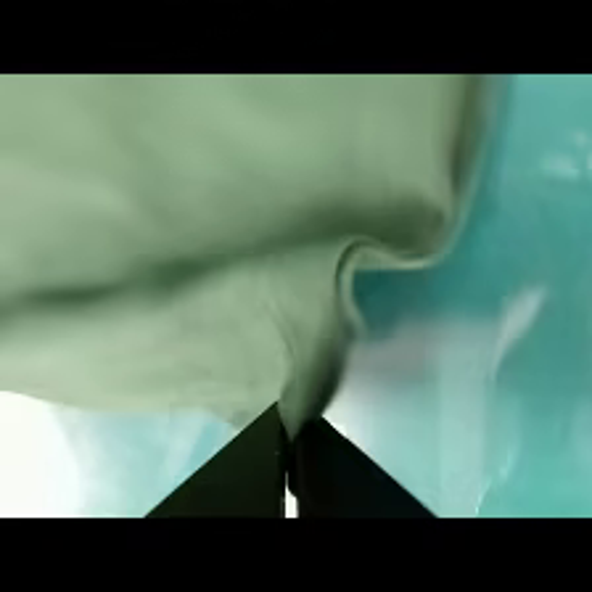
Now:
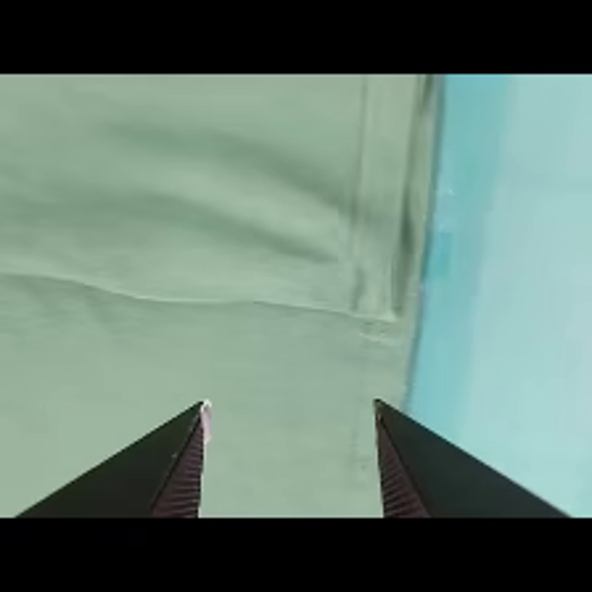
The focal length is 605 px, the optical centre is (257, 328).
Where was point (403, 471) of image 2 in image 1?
on the gripper
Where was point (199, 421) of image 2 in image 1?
on the gripper
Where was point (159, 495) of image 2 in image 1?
on the gripper
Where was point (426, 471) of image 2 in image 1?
on the gripper
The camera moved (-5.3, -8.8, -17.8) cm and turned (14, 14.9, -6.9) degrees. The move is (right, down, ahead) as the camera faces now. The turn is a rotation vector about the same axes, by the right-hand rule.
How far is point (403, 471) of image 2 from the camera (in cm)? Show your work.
In image 1: it moves with the camera, so can't triangulate
Depth ≈ 15.0 cm
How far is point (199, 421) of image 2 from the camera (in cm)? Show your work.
In image 1: it moves with the camera, so can't triangulate
Depth ≈ 15.6 cm
